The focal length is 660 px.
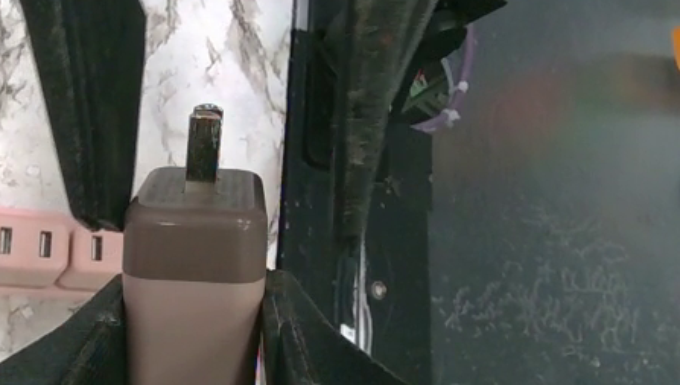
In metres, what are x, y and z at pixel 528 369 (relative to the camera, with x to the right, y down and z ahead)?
(0.141, 0.135, 0.531)

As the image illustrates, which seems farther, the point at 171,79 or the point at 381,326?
the point at 381,326

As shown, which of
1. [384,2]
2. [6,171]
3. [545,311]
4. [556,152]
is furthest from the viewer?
[556,152]

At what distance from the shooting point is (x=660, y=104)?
0.75 m

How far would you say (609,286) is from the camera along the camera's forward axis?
61.5 cm

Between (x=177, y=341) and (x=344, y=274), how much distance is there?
0.35 metres

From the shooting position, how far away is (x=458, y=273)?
0.52 meters

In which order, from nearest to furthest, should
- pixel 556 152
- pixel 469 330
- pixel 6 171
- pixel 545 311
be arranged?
1. pixel 6 171
2. pixel 469 330
3. pixel 545 311
4. pixel 556 152

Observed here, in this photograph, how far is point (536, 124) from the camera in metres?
0.63

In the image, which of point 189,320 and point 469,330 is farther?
point 469,330

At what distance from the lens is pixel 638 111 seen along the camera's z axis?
0.72m

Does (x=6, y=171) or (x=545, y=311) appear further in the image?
(x=545, y=311)

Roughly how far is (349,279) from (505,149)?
0.685ft

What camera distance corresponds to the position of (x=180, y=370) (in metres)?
0.12

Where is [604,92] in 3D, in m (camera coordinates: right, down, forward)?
(0.256, -0.099, 0.701)

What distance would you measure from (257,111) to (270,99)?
0.02 metres

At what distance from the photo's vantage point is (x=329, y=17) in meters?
0.52

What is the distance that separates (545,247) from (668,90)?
29.7 cm

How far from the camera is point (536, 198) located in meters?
0.60

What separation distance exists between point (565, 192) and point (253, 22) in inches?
12.53

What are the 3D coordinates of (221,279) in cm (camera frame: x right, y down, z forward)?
(-2.2, 1.6, 11.8)

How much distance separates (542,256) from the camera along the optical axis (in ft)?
1.90

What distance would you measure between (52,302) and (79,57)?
284 millimetres
